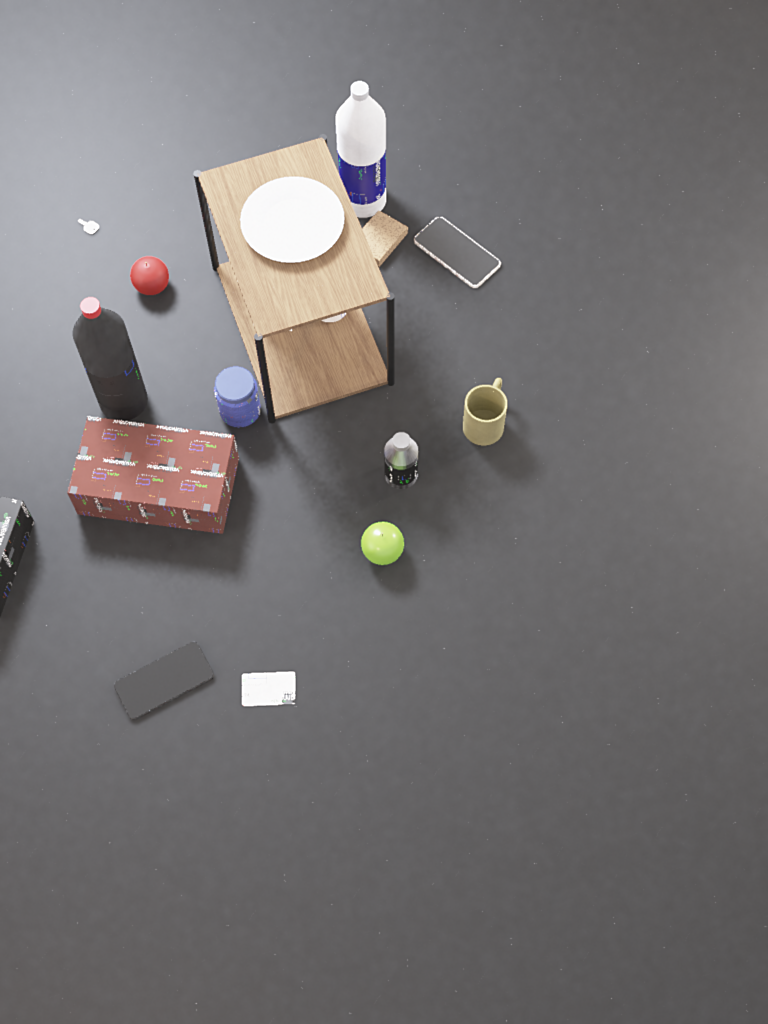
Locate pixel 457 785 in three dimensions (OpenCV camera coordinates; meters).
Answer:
(0.117, 0.436, 2.282)

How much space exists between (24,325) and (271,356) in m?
0.466

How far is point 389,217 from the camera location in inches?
106.88

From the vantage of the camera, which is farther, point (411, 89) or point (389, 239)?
point (411, 89)

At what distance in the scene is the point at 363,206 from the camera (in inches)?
106.64

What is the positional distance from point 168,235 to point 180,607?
75.9cm

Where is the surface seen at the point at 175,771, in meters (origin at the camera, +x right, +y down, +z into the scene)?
(-0.334, 0.416, 2.295)

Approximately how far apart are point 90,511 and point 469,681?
0.712m

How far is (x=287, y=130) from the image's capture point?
9.279 ft

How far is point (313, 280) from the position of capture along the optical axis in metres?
2.345

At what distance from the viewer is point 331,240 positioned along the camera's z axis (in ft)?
7.743

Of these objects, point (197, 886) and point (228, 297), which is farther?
point (228, 297)

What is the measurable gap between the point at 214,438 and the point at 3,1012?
0.967 m

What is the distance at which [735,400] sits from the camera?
8.428 ft

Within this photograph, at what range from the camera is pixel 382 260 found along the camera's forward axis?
268.8 cm

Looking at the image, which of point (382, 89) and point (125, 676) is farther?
point (382, 89)

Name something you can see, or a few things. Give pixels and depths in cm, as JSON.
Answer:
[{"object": "plate", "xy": [292, 219], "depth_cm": 239.0}, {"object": "box", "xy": [383, 235], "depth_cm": 269.8}]

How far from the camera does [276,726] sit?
2324mm
